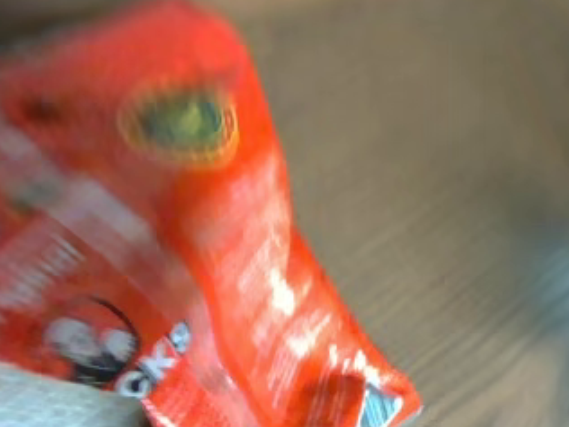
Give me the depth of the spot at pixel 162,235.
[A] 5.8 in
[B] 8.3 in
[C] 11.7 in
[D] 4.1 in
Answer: A
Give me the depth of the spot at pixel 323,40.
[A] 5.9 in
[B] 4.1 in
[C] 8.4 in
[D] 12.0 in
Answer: C
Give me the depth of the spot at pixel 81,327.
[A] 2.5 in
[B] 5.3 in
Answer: B
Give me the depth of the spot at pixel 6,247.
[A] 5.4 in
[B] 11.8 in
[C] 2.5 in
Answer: A
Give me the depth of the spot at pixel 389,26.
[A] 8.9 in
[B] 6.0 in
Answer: A
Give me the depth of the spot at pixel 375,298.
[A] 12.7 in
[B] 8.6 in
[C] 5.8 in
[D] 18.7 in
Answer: B
